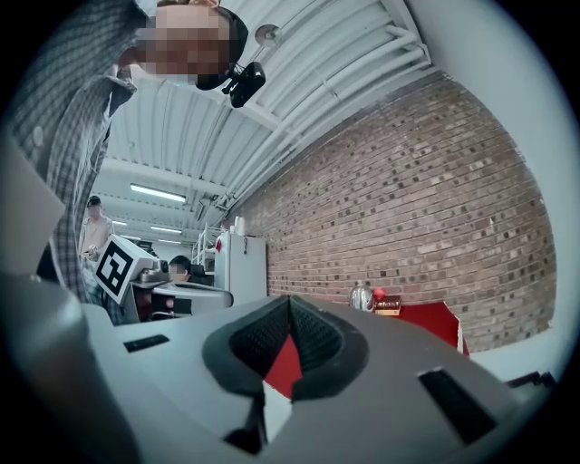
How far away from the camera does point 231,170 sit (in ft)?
7.555

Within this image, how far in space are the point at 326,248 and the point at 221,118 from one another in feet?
6.477

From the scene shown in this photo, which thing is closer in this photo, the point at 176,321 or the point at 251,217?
the point at 176,321

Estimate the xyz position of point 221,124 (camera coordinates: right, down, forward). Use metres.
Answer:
(-0.886, -1.379, 1.423)

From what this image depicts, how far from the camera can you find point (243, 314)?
7.3cm

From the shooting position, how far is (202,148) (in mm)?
1606

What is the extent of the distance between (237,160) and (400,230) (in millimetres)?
2395

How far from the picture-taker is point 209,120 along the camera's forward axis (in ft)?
4.335

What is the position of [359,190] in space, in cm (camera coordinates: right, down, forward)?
(56.6, -31.7, 101.7)

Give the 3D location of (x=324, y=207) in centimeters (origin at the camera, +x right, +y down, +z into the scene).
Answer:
(33.3, -21.4, 125.2)

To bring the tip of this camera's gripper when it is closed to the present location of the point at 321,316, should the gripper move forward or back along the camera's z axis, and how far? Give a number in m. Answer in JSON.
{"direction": "back", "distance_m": 0.037}

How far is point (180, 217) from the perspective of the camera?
3.848m

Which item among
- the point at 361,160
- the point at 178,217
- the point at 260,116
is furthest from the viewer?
the point at 178,217

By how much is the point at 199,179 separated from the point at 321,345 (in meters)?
3.111

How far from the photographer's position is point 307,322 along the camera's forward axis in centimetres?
7.8

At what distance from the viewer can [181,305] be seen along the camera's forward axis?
0.127 metres

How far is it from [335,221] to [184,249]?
5683 mm

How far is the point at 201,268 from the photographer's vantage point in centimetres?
155.9

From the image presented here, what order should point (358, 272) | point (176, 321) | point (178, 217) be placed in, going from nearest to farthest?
point (176, 321) → point (358, 272) → point (178, 217)

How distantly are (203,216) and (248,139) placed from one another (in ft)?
8.401

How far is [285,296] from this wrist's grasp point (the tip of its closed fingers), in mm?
7

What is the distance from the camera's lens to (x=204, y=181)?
2.428 metres

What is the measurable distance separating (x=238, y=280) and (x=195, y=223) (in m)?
4.045

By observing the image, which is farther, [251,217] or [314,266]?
[251,217]

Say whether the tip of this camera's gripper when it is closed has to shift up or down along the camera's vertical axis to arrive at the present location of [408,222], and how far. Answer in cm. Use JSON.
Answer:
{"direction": "up", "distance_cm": 10.1}

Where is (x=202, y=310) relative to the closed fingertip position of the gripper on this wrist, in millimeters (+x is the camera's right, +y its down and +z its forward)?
(-103, 49, 35)

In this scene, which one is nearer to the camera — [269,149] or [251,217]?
[269,149]
